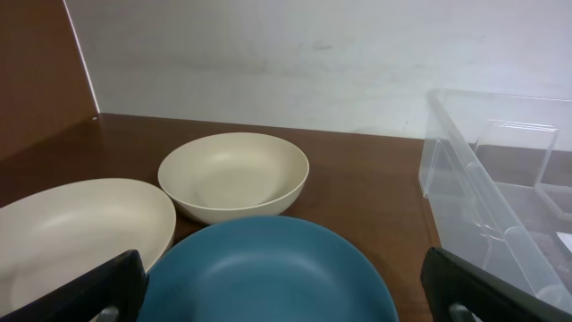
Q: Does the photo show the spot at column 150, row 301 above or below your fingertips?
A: Below
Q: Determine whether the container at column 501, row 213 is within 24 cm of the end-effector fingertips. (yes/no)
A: Yes
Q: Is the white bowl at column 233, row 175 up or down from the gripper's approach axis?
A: Down
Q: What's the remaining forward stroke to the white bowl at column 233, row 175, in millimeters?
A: Roughly 329 mm
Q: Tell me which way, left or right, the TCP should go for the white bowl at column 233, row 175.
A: Left
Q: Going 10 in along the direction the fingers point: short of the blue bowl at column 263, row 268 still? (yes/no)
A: No
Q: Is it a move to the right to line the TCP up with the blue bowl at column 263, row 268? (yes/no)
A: No
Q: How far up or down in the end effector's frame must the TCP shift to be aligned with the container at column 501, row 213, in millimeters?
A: Down: 37 mm
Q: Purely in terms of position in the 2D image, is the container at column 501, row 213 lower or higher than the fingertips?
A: Higher
